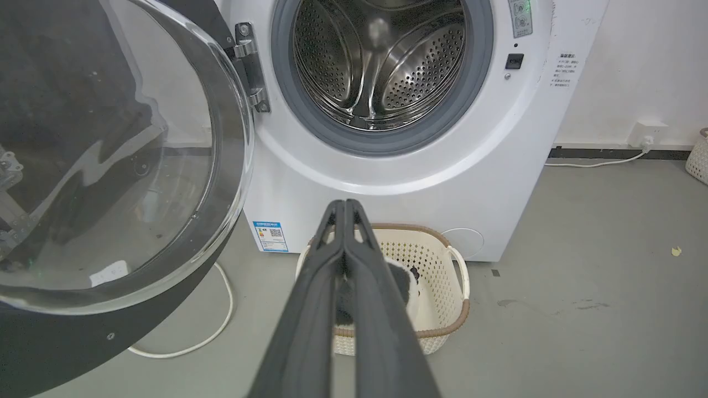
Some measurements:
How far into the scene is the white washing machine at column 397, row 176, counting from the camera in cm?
53.9 centimeters.

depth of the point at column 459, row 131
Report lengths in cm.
47.3 centimeters.

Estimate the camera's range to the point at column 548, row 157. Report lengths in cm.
102.5 centimeters.

